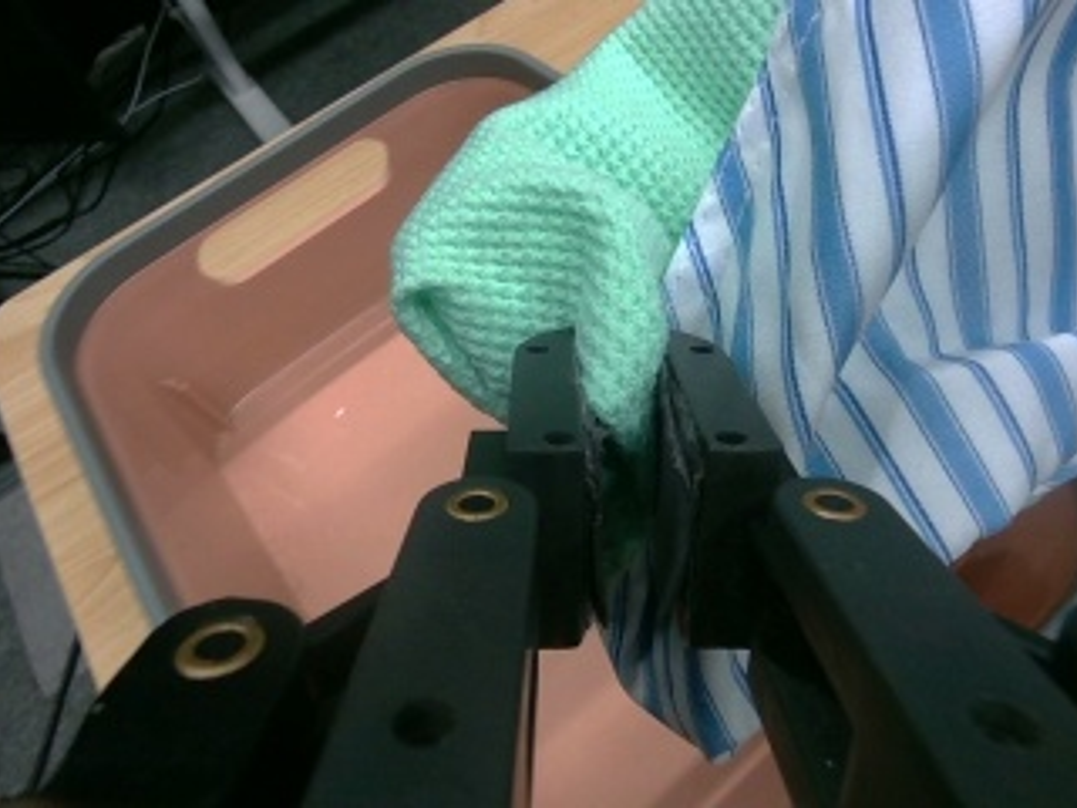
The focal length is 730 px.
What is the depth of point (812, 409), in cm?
10.5
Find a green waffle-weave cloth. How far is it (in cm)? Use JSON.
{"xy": [573, 220], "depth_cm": 9.4}
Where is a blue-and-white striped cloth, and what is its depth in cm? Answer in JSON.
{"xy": [964, 254], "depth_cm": 12.3}
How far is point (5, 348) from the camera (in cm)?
36.1
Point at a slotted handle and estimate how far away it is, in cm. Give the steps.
Position in the image: (287, 203)
Edges: (202, 273), (386, 150)
Size in pixels = √((386 − 202)² + (273 − 150)²) = 221 px
Physical size ≈ 8.5 cm
Distance from the camera = focal length × physical size ÷ size in pixels = 730 × 8.5 ÷ 221 = 28.1 cm
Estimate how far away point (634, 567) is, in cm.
9.8
